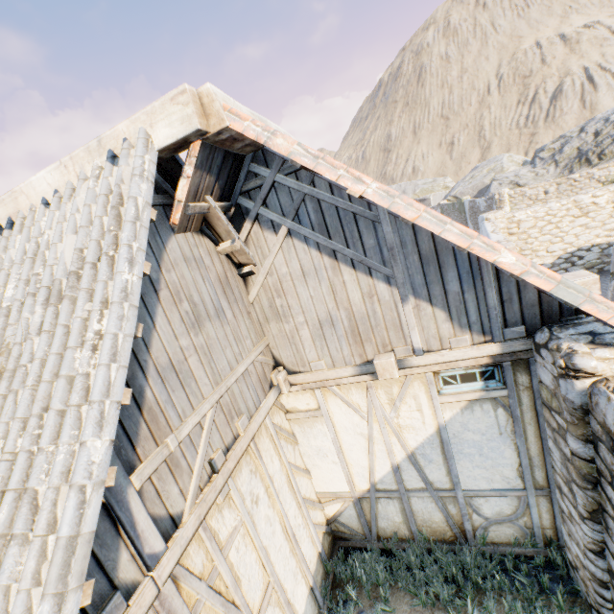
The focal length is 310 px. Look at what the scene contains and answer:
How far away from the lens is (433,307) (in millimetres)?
3221

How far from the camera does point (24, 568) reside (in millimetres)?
1403

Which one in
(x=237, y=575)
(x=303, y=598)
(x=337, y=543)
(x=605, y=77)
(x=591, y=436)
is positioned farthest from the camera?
(x=605, y=77)

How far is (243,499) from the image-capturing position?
125 inches

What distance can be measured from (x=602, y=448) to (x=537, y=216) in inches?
464

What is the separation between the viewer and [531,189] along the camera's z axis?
19.6m

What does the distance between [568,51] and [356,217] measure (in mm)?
74591

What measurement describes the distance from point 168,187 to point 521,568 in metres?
5.97

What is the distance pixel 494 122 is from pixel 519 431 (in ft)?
218

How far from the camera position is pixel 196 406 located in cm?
260

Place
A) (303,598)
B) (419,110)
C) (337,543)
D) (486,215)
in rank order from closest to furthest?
(303,598)
(337,543)
(486,215)
(419,110)

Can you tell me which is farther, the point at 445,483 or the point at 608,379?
the point at 445,483

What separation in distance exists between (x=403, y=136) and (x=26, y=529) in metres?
80.6

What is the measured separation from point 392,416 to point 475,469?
3.96ft

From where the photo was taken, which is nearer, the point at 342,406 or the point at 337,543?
the point at 342,406

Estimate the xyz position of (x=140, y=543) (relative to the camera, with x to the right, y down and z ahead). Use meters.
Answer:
(-1.03, 1.46, 1.89)

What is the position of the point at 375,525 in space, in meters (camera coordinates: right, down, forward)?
(1.02, 3.24, 4.55)

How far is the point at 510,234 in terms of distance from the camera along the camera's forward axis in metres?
11.8

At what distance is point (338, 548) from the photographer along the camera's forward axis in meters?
4.86

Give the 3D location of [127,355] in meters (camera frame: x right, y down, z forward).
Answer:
(-1.07, 0.29, 1.83)

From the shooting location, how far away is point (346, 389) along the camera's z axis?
3.98 meters

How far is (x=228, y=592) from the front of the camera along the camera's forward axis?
2.72m

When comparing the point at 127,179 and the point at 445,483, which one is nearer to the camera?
the point at 127,179
